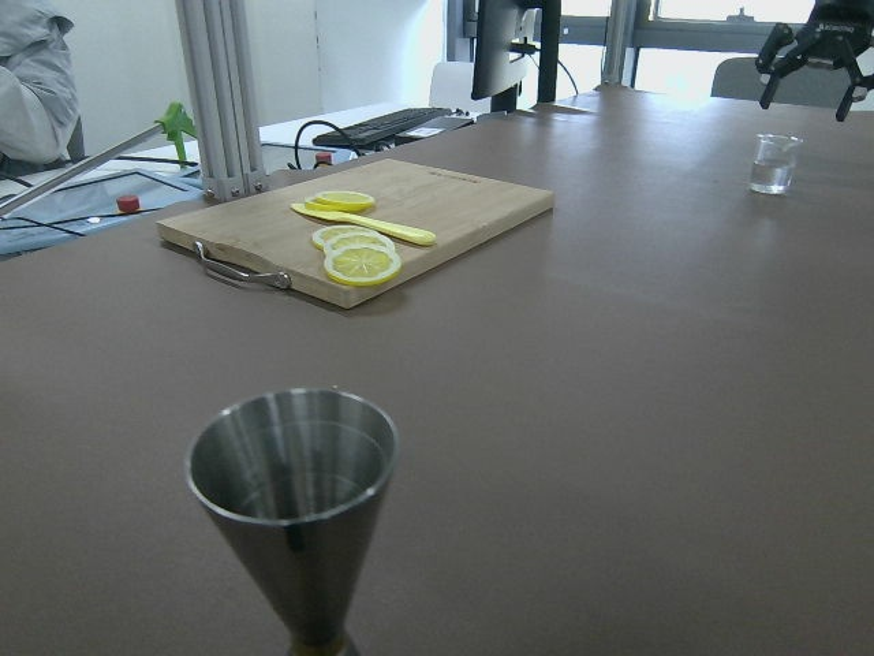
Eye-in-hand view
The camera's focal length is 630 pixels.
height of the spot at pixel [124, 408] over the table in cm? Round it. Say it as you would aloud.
zero centimetres
